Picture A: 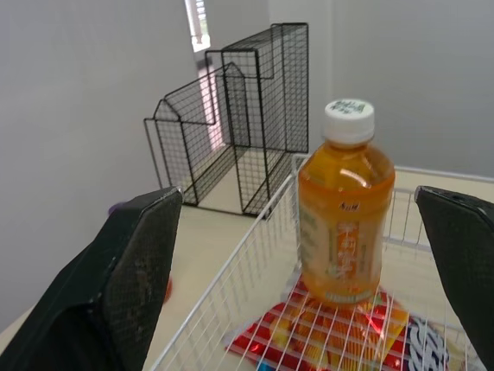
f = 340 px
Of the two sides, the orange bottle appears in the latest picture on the right.
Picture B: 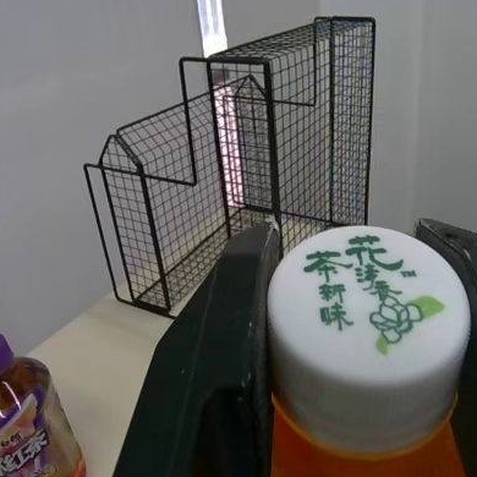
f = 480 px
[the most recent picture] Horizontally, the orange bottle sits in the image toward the left.
